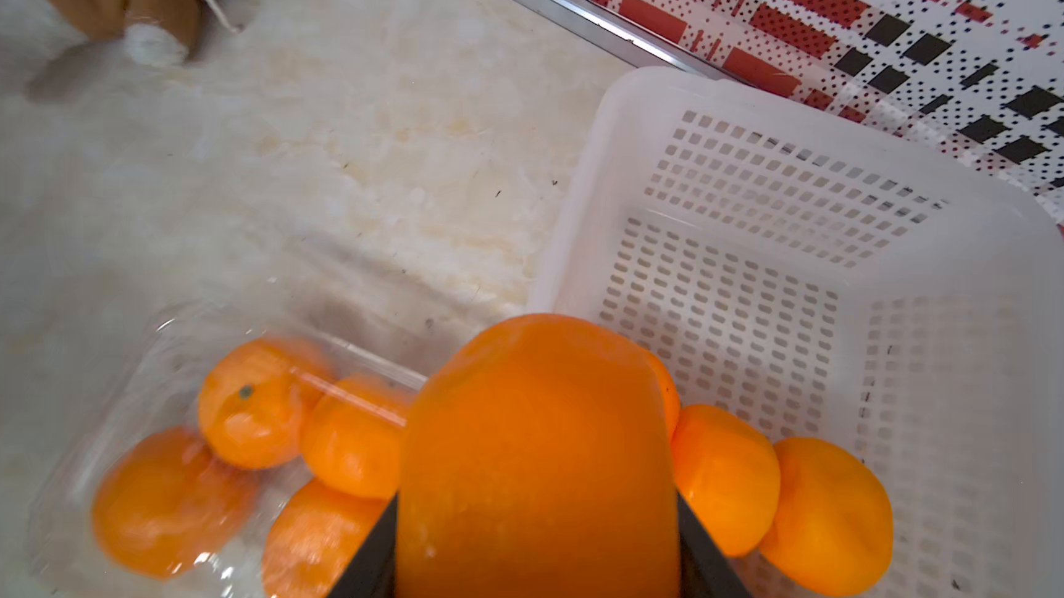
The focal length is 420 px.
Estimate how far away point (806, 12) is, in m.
0.329
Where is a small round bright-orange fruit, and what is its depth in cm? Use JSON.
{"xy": [725, 461], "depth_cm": 23.0}
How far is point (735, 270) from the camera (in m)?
0.335
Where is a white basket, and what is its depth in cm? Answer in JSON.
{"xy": [841, 281], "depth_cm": 32.7}
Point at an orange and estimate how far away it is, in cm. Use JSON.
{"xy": [174, 503], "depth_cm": 22.1}
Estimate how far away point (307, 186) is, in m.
0.345
